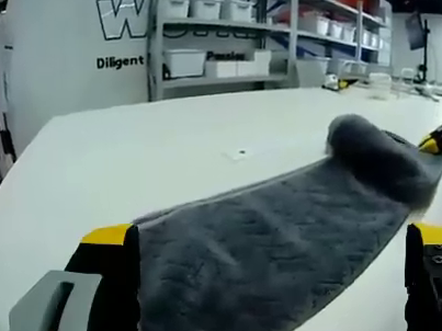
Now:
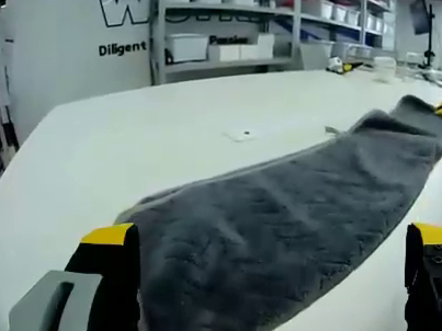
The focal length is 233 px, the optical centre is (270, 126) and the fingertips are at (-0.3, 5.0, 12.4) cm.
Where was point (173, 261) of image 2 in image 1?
[168, 282]
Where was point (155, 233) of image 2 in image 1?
[150, 254]
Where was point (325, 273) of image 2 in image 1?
[317, 293]
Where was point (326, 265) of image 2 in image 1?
[318, 285]
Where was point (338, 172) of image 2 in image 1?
[328, 193]
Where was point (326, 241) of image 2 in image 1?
[317, 262]
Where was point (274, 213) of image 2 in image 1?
[266, 234]
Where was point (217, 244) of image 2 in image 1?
[211, 266]
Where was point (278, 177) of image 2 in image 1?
[268, 198]
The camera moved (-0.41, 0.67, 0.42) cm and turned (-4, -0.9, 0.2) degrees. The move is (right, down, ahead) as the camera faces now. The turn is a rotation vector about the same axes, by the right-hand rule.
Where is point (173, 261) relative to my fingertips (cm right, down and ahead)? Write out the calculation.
In image 1: (168, 282)
Lens distortion: too large to triangulate
Depth by eye ≈ 13.5 cm
Right of the camera ≈ -6.9 cm
Down from the camera ≈ 9.6 cm
From the fingertips = (right, down, depth) − fingertips = (-6.9, 9.6, 13.5) − (-0.3, 5.0, 12.4) = (-6.6, 4.6, 1.1) cm
Between the fingers? no
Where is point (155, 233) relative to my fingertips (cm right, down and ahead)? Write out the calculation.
In image 1: (150, 254)
Lens distortion: too large to triangulate
Depth by eye ≈ 16.3 cm
Right of the camera ≈ -9.6 cm
Down from the camera ≈ 8.9 cm
From the fingertips = (right, down, depth) − fingertips = (-9.6, 8.9, 16.3) − (-0.3, 5.0, 12.4) = (-9.3, 3.9, 3.9) cm
Between the fingers? no
